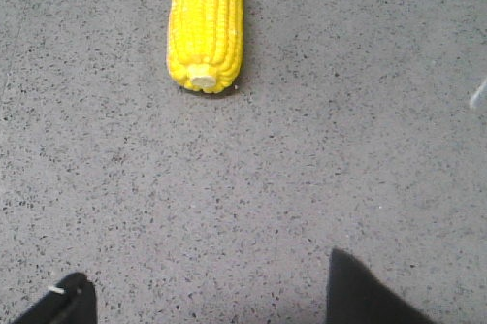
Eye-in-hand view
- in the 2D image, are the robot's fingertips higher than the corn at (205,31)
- No
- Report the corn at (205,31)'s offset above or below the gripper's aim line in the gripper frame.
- Up: 4.8 cm
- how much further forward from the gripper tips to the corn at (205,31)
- 22.5 cm
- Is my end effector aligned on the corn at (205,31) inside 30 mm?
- No
